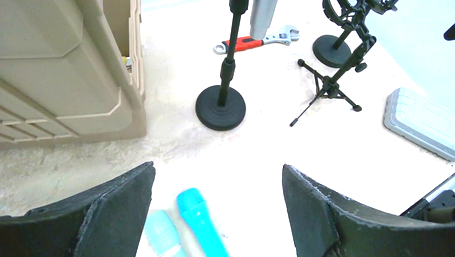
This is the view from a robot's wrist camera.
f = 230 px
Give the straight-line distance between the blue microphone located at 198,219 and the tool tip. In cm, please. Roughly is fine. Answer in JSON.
{"answer_cm": 26}

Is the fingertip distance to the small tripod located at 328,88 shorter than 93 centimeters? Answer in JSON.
{"answer": true}

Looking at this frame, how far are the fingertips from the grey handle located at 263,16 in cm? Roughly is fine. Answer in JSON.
{"answer_cm": 23}

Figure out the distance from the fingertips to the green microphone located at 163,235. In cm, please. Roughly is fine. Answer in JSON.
{"answer_cm": 27}

